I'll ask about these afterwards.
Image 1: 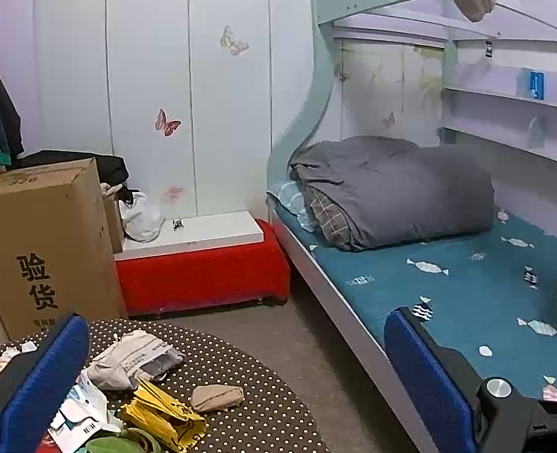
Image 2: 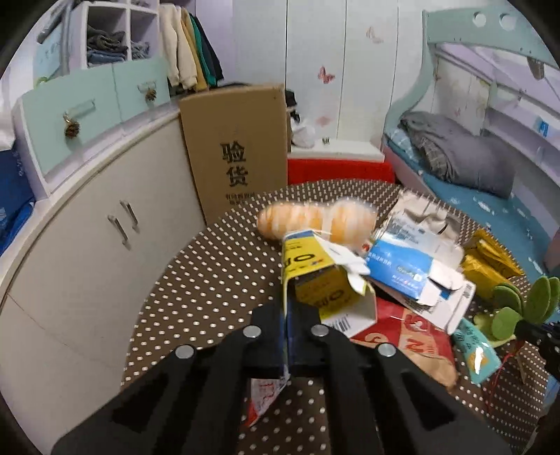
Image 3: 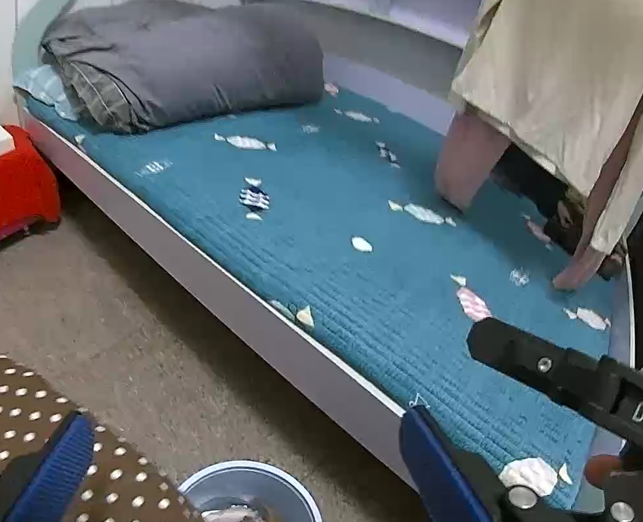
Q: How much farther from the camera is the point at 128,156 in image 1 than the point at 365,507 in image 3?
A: 2.8 ft
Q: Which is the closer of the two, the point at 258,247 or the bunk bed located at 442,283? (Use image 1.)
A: the bunk bed located at 442,283
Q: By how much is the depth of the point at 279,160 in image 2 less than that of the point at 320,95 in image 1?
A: 2.9 ft
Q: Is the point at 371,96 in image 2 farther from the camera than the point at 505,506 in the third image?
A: yes
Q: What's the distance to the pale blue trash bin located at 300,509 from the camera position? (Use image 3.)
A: about 1.9 ft
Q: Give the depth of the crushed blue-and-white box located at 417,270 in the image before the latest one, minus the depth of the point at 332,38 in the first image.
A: -5.1 ft
